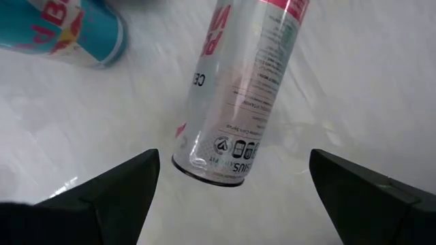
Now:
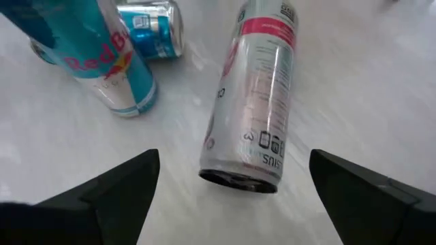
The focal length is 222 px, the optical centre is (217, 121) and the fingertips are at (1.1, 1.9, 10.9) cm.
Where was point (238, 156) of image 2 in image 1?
[209, 165]
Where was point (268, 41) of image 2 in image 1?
[271, 17]
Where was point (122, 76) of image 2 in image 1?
[73, 46]
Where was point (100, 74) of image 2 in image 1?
[46, 51]
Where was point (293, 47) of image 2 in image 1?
[301, 20]
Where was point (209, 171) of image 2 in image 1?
[182, 168]
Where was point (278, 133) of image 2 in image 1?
[255, 138]
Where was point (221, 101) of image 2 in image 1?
[198, 90]
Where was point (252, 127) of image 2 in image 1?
[228, 136]
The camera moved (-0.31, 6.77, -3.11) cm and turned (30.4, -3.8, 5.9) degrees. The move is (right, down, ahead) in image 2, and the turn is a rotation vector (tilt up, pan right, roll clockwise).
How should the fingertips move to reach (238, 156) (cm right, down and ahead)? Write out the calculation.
In image 1: (209, 165)
Lens distortion: small
Corrected for the turn = (209, 165) rotated by (-30.4, 3.8, -5.9) degrees = (237, 318)
Shift in y = 318 - 156 = 162 px
Pixels from centre = 318 - 121 = 197 px
Depth = (focal length * move down - pixels from centre * move ahead) / shift = (222 * 6.77 - 197 * (-3.11)) / 162 = (1502.94 - (-612.67)) / 162 = 2115.61 / 162 = 13.1 cm
Right of the camera = (x - centre x) * depth / focal length = (238 - 217) * 13.1 / 222 = 1.2 cm
Down from the camera = (y - centre y) * depth / focal length = (156 - 121) * 13.1 / 222 = 2.1 cm
From the fingertips = (right, down, depth) - fingertips = (1.2, 2.1, 13.1) - (1.1, 1.9, 10.9) = (0.1, 0.2, 2.2) cm
If I closed now, would that point be between the fingertips? no
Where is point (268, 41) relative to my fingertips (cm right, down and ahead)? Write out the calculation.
In image 1: (271, 17)
Lens distortion: small
Corrected for the turn = (271, 17) rotated by (-30.4, 3.8, -5.9) degrees = (277, 136)
Shift in y = 136 - 41 = 95 px
Pixels from centre = 136 - 121 = 15 px
Depth = (focal length * move down - pixels from centre * move ahead) / shift = (222 * 6.77 - 15 * (-3.11)) / 95 = (1502.94 - (-46.65)) / 95 = 1549.59 / 95 = 16.3 cm
Right of the camera = (x - centre x) * depth / focal length = (268 - 217) * 16.3 / 222 = 3.7 cm
Down from the camera = (y - centre y) * depth / focal length = (41 - 121) * 16.3 / 222 = -5.9 cm
From the fingertips = (right, down, depth) - fingertips = (3.7, -5.9, 16.3) - (1.1, 1.9, 10.9) = (2.6, -7.8, 5.4) cm
If I closed now, would that point be between the fingertips? no
